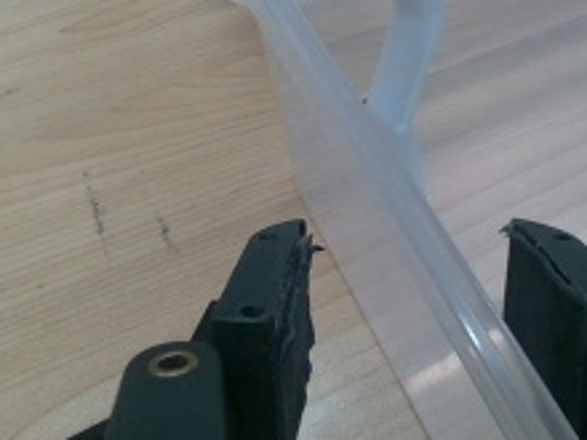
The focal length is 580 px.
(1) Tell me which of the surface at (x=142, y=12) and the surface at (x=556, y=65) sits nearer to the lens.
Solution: the surface at (x=556, y=65)
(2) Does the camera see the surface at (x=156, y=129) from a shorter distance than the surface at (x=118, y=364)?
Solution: no
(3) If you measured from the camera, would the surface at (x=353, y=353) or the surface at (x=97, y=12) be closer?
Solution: the surface at (x=353, y=353)
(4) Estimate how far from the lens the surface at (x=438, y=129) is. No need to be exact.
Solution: about 222 mm
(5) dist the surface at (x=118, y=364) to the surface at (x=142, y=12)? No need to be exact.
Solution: about 162 mm
